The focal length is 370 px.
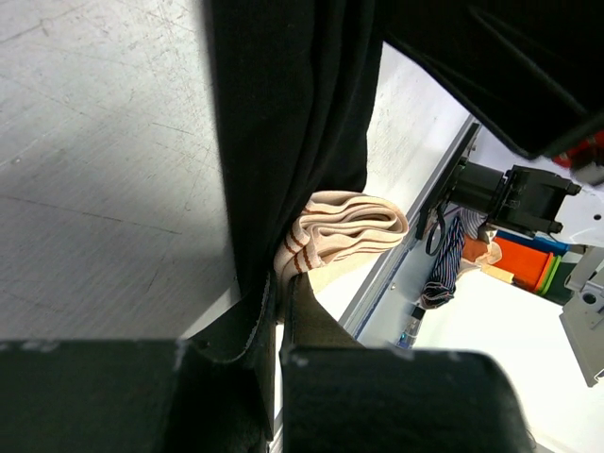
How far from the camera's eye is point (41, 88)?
0.07 m

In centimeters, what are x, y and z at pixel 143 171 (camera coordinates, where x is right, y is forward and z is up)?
(-3.9, 9.2, 1.5)

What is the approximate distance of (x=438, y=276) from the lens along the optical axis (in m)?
0.86

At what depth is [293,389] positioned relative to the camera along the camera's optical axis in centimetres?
3.1

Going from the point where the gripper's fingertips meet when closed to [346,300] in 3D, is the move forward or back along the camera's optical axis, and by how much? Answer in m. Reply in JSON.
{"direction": "forward", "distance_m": 0.167}

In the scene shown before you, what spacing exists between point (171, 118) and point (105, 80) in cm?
1.9

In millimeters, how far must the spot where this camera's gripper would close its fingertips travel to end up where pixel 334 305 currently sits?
149

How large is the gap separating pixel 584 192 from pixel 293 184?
0.42 metres

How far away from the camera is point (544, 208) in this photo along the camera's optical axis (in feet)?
1.41

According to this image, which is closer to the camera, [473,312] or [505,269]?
[473,312]

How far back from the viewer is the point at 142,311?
11.1 centimetres

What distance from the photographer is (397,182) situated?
0.30 metres

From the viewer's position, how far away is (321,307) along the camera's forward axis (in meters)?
0.10

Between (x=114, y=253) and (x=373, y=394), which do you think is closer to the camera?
(x=373, y=394)

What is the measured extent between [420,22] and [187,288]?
118 millimetres

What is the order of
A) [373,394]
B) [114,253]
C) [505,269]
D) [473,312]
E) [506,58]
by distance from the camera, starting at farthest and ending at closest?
1. [505,269]
2. [473,312]
3. [506,58]
4. [114,253]
5. [373,394]

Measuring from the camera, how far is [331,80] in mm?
129

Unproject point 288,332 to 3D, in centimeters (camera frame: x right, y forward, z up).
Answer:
(-0.3, 8.3, -2.3)

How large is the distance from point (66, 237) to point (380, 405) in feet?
0.26

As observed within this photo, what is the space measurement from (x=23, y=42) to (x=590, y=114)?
14.3 cm

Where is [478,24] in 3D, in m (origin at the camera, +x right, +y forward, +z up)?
(0.056, 0.114, 0.064)

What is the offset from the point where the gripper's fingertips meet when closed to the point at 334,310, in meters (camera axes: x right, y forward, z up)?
(0.032, 0.146, -0.047)

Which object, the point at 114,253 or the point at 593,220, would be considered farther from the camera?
the point at 593,220

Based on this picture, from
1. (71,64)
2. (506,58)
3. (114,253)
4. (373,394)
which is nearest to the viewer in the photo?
(373,394)

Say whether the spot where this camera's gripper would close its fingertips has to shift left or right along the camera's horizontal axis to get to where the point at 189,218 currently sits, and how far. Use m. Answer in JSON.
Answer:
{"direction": "left", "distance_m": 0.029}

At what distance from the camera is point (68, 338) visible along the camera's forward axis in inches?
3.63

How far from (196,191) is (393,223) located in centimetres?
9.6
